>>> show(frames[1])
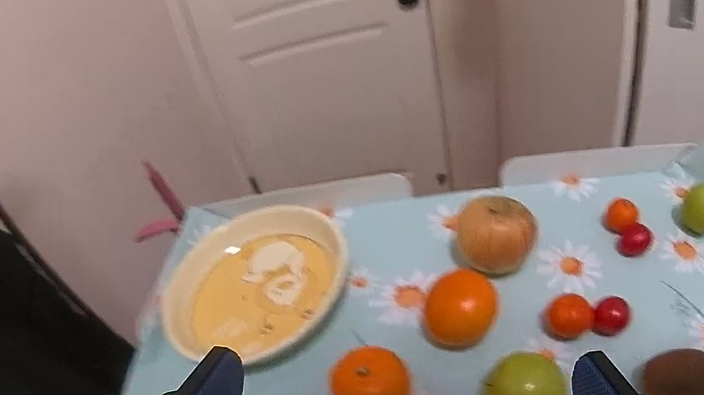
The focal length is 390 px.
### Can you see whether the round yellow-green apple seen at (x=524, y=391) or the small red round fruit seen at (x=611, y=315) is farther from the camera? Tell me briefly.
The small red round fruit is the farther one.

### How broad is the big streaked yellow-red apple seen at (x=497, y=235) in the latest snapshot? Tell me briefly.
Roughly 6.8 cm.

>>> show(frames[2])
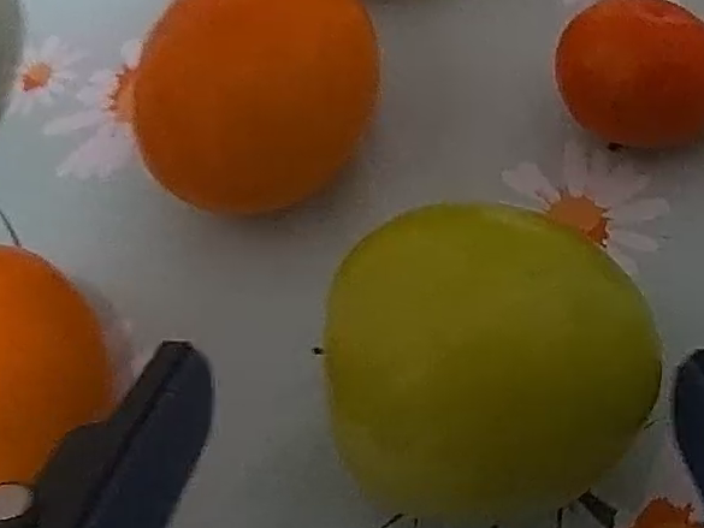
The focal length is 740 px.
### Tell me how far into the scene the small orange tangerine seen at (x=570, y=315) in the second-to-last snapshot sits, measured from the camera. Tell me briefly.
I'd estimate 27.3 cm.

